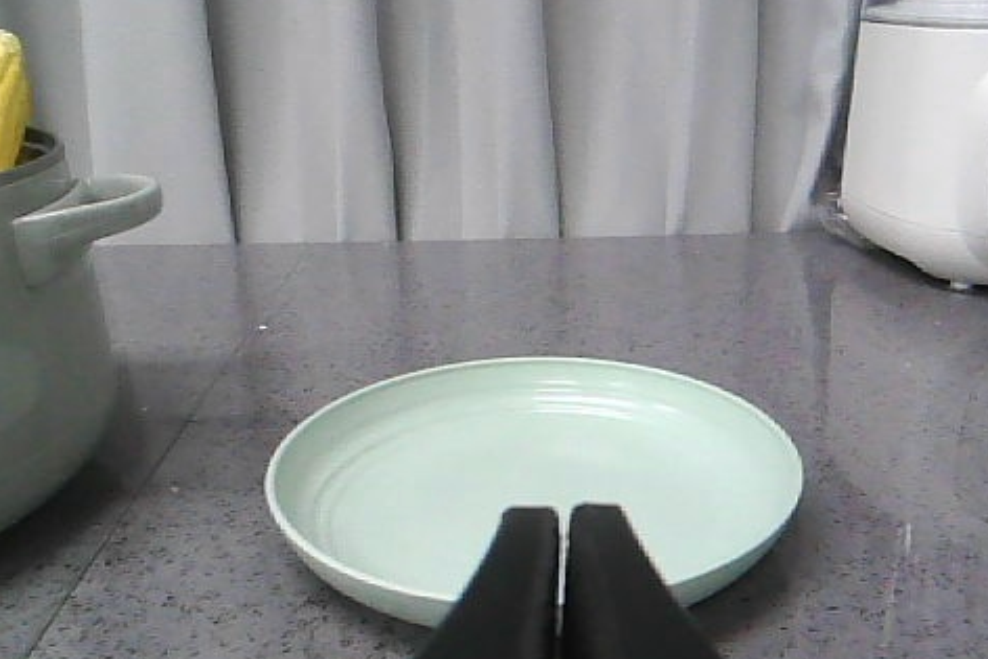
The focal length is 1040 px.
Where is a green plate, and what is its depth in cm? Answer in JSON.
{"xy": [390, 486], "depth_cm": 41.3}
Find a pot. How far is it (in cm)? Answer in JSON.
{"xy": [5, 360], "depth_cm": 35.5}
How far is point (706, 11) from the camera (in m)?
0.774
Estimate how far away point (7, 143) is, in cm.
41.4
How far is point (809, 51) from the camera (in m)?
0.799
